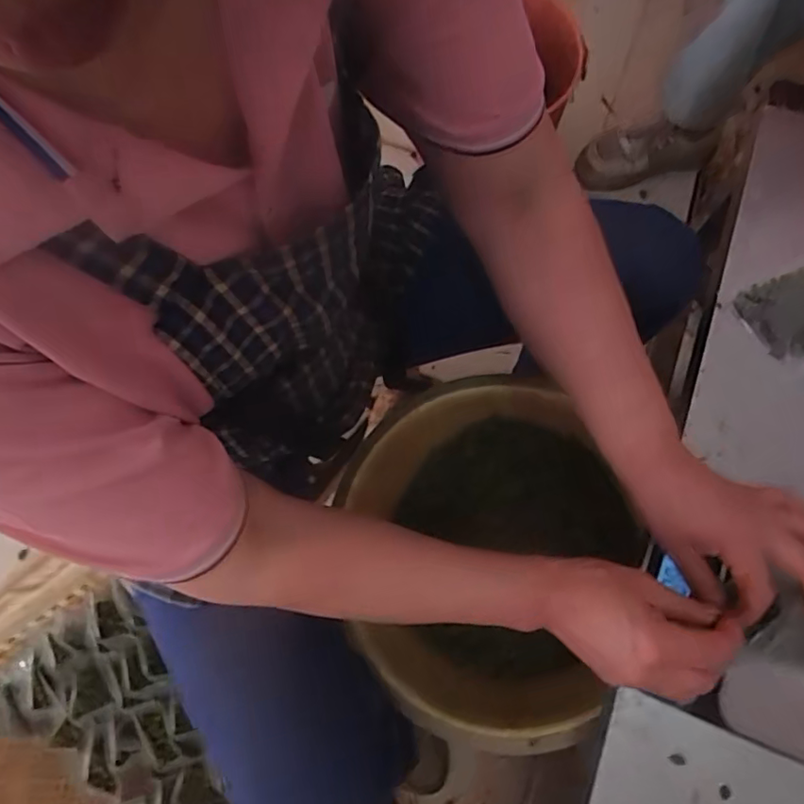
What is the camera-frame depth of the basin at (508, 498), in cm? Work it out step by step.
Edge pixels: (494, 376), (494, 754)
True size across the line of sight ≈ 41.7 cm
Size in the image = 754 - 376 = 378 px
Focal length ≈ 570 px
Distance from the camera = focal length * true size / size in the image = 570 * 41.7 / 378 = 62.9 cm
